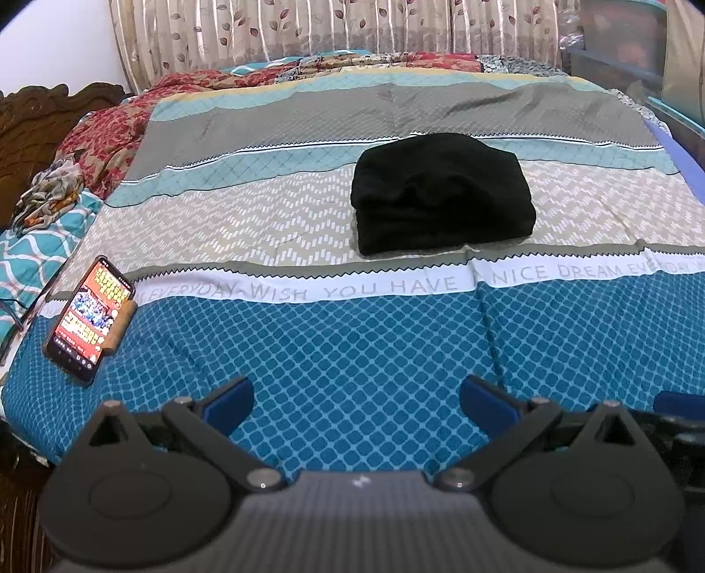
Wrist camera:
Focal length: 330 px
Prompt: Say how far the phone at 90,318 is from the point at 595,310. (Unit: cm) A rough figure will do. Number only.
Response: 58

